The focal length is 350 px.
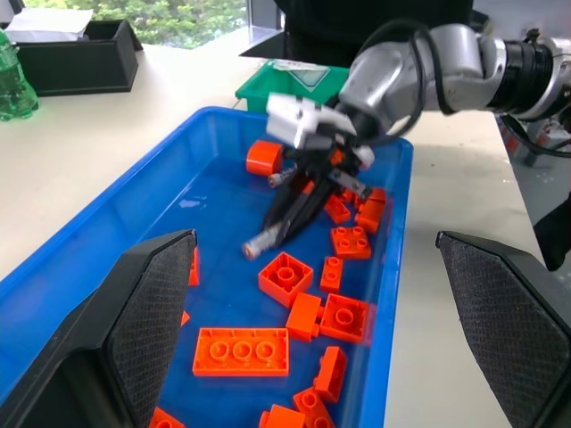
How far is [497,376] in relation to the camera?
0.074 m

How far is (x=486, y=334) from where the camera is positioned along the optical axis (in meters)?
0.078

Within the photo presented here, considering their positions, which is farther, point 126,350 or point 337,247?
point 337,247

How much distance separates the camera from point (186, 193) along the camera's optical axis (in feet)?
1.179

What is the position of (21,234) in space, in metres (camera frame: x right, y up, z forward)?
(-0.244, -0.018, 0.319)

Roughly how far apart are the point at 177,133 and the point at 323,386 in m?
0.259

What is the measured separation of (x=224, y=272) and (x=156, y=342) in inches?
8.50

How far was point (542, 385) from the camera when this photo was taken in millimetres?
61

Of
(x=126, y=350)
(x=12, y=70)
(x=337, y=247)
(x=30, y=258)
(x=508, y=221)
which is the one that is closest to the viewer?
(x=126, y=350)

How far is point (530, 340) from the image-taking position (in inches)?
2.53

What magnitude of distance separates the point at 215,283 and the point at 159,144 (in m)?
0.141

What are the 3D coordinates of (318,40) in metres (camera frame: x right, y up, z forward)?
(0.072, 0.394, 0.782)

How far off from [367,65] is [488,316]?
26.0 centimetres

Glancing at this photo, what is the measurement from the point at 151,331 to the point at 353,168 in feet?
0.827

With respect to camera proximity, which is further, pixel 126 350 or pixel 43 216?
pixel 43 216

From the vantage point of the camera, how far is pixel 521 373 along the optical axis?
2.61 inches

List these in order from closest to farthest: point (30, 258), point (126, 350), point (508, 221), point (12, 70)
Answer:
point (126, 350)
point (30, 258)
point (508, 221)
point (12, 70)

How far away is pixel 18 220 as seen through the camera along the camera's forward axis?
0.335 meters

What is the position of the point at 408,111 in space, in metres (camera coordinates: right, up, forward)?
(0.103, 0.088, 0.297)

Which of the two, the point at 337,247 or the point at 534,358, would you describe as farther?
the point at 337,247

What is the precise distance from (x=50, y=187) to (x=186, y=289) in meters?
0.367

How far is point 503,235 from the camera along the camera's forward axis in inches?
13.37

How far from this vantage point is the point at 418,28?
0.905ft
